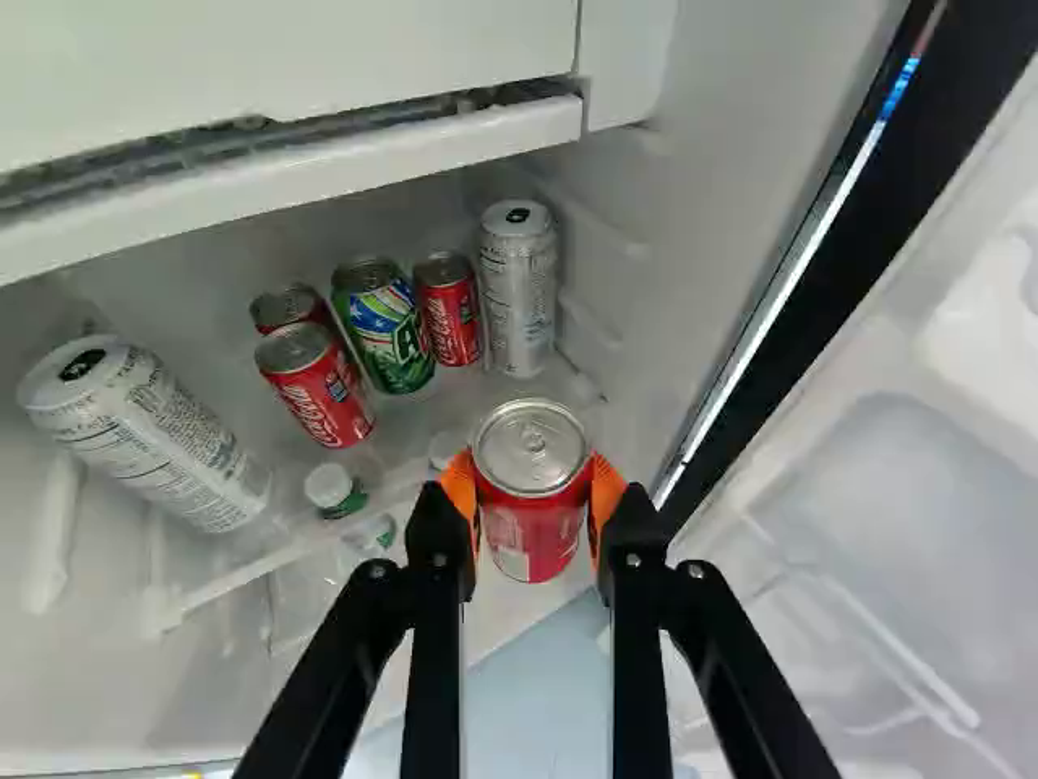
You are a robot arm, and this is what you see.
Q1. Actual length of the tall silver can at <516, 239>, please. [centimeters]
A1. It comes to about 15.8 centimeters.

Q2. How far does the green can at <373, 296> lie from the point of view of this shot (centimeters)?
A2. It's about 30.1 centimeters away.

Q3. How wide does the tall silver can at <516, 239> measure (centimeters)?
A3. I'd say 6.5 centimeters.

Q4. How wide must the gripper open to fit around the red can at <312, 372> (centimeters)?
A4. Somewhere near 5.6 centimeters.

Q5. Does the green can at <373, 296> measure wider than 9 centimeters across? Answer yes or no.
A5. No.

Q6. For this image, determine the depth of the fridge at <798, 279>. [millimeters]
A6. 186 millimeters.

